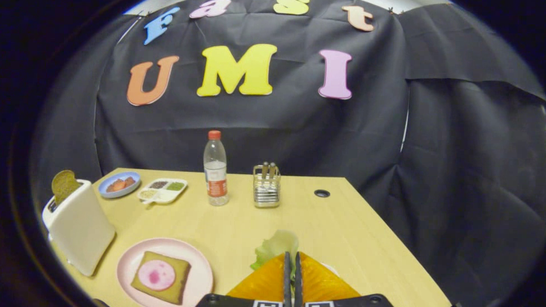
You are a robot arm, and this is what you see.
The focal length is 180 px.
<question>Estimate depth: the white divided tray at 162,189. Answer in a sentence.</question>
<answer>From the lens, the white divided tray at 162,189 is about 531mm away.</answer>
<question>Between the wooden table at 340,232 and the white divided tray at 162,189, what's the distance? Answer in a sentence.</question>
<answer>From the wooden table at 340,232 to the white divided tray at 162,189 it is 590mm.</answer>
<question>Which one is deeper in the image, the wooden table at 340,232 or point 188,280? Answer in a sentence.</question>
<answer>Between point 188,280 and the wooden table at 340,232, the more distant from the lens is the wooden table at 340,232.</answer>
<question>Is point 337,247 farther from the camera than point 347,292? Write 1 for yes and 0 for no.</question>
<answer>1</answer>
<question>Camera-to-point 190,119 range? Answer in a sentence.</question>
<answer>The camera sees point 190,119 at a depth of 796mm.</answer>
